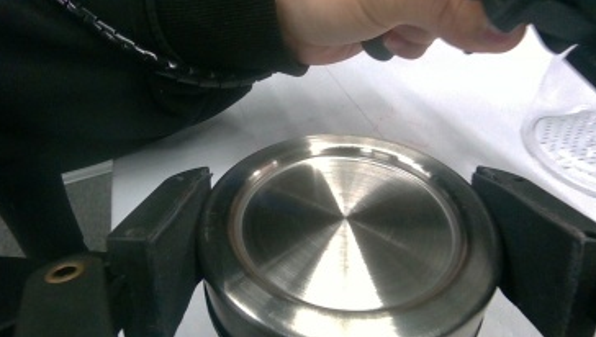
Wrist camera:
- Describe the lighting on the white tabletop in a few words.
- Bright, washed out in places
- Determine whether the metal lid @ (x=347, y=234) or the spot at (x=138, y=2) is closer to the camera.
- The metal lid @ (x=347, y=234).
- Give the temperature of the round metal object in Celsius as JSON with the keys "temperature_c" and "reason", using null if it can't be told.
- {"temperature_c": null, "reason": "The photo can't show how hot or cold the object is."}
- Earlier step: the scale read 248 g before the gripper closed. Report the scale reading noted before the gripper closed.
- The scale read 248 g before the gripper closed.
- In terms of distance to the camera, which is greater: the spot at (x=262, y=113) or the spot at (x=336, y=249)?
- The spot at (x=262, y=113).
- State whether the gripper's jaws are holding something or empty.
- Holding something
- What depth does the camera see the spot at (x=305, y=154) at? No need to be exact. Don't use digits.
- Ninety-three millimetres.
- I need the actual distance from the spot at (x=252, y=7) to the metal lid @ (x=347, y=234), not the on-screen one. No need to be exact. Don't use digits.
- One hundred fifty-two millimetres.
